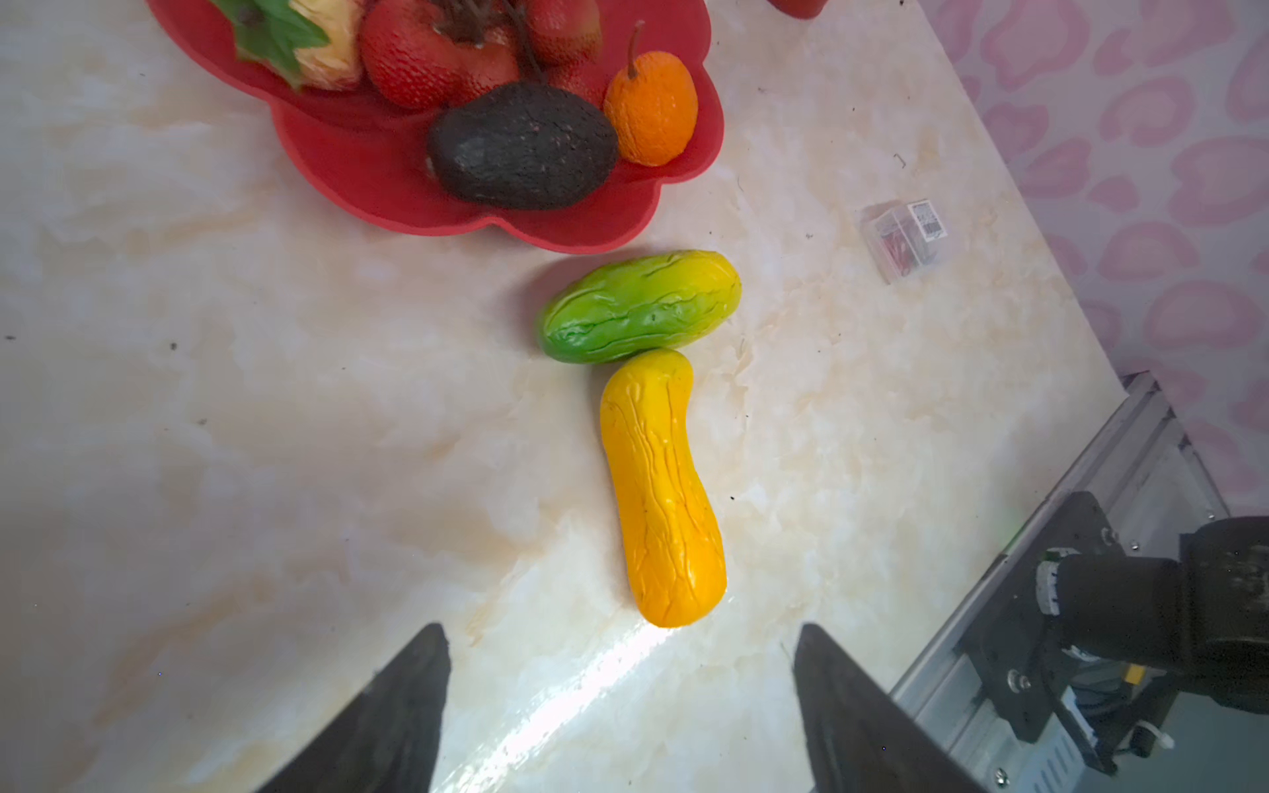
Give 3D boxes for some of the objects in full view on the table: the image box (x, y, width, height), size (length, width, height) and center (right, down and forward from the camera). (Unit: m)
- yellow squash: [600, 350, 126, 278], [0.112, 0.038, 0.043], [0.008, 0.041, 0.214] m

